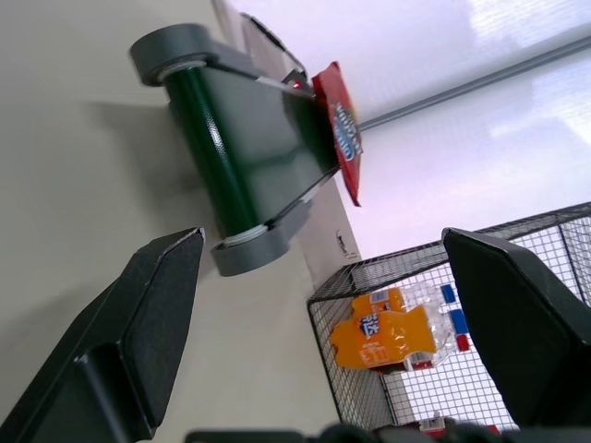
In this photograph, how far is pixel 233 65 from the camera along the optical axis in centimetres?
20.0

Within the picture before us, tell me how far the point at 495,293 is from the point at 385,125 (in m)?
0.840

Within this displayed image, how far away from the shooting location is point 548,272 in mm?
72

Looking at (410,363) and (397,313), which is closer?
(397,313)

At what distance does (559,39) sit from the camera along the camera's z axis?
2.466 feet

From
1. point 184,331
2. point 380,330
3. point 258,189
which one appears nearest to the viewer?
point 184,331

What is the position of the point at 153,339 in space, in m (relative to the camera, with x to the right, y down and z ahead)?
(-0.027, 0.023, 0.070)

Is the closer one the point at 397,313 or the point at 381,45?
the point at 397,313

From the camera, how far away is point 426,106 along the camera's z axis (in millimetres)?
831

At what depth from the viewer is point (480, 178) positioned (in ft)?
2.743

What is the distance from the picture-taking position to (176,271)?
0.083 meters

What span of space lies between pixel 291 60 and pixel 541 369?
1.949 feet

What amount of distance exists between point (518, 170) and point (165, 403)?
0.922m

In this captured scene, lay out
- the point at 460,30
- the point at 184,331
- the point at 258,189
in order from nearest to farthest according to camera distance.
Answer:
the point at 184,331 < the point at 258,189 < the point at 460,30

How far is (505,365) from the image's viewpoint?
75mm

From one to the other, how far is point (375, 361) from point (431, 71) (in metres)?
0.666

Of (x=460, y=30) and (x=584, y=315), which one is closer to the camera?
(x=584, y=315)

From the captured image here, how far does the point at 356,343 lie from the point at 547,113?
0.706 meters

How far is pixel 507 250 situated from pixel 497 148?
0.864 meters

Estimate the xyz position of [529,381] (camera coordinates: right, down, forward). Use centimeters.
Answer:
(4.5, 3.1, 6.9)

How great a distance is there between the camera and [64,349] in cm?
6.0

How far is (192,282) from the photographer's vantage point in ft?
0.312

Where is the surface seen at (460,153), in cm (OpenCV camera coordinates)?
(38.2, -15.6, 83.9)
